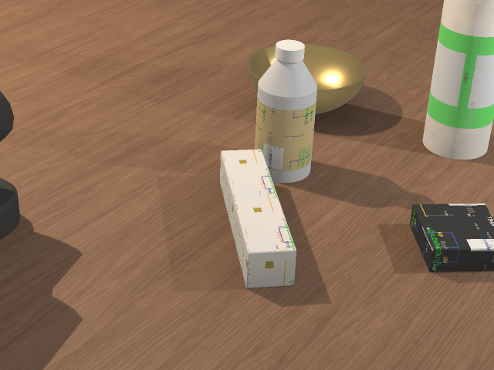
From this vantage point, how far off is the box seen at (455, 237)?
87.7 cm
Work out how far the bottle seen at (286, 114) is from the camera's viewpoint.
96.2 cm
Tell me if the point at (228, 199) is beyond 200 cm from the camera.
No
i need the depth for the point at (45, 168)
101.1 cm
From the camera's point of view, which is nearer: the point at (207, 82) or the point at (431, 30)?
The point at (207, 82)
